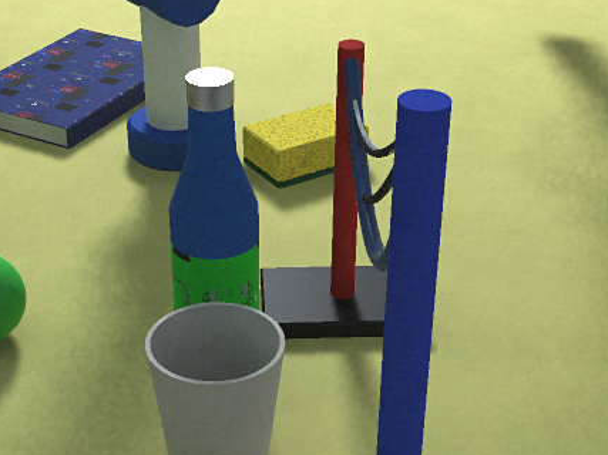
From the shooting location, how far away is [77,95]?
4.047ft

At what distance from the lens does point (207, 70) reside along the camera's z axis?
2.511ft

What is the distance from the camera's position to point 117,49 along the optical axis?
1.342 m

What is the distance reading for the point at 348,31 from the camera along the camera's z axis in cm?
145.2

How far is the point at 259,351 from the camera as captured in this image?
0.757 m

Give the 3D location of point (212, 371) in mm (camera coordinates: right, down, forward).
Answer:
(-59, 93, 775)

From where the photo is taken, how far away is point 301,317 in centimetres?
90.8

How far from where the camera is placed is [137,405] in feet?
2.750

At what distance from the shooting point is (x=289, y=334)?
0.906 metres

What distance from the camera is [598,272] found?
997 mm
